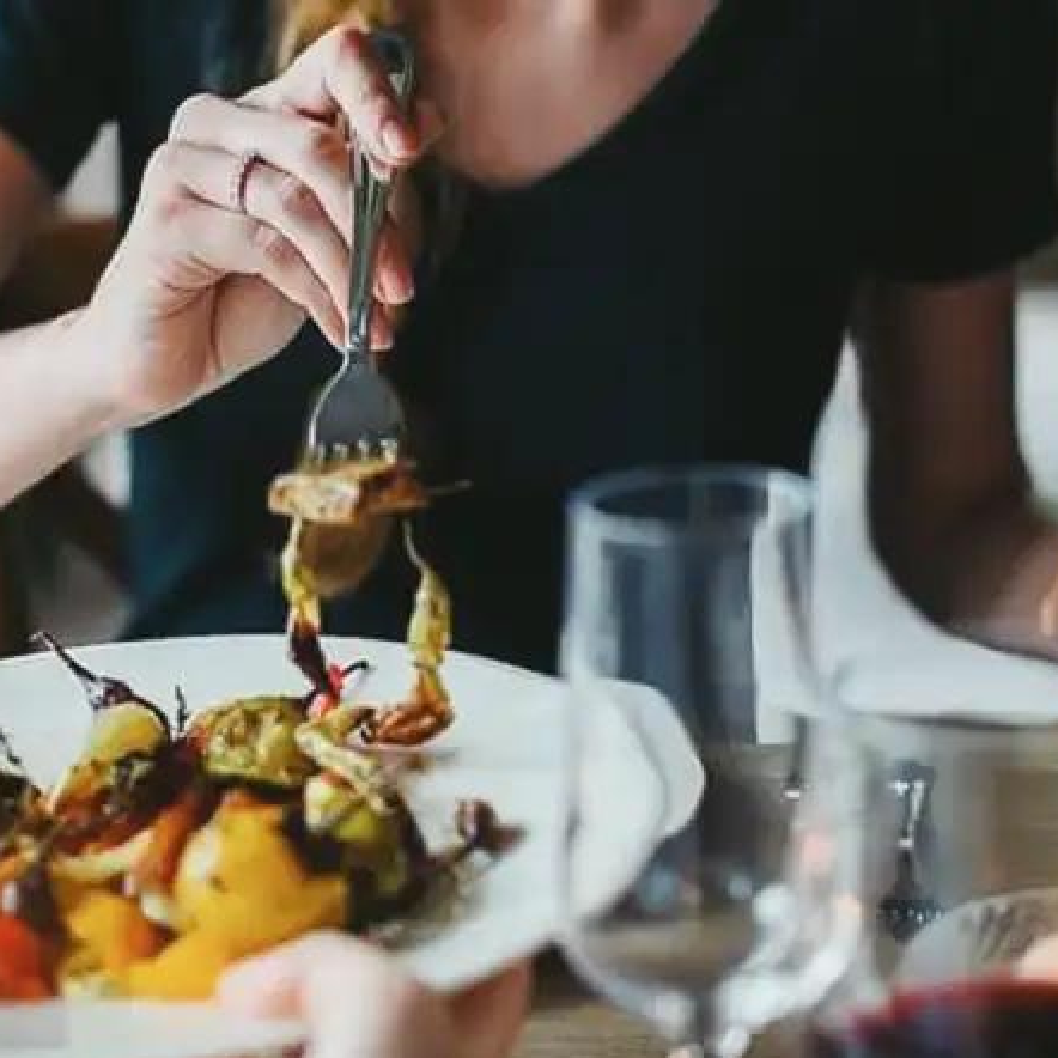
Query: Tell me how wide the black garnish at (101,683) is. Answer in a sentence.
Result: I'd say 1 cm.
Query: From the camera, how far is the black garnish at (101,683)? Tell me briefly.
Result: Around 131 cm.
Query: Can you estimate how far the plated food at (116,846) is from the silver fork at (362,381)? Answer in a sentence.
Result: My estimate is 28 cm.
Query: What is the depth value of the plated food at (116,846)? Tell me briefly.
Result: Somewhere near 118 cm.
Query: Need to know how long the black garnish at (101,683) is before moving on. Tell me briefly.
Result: About 6 cm, I think.
